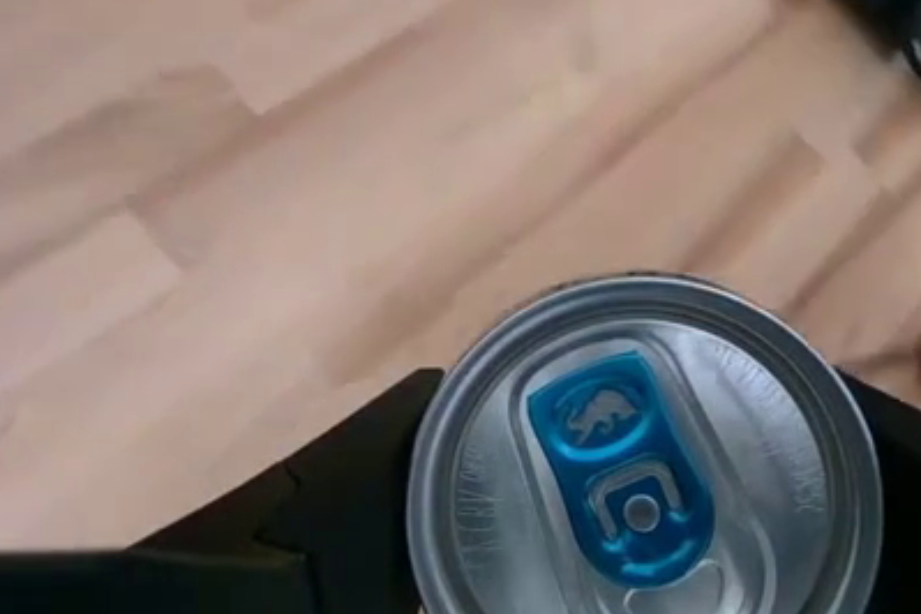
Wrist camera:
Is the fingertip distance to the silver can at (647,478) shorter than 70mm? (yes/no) yes
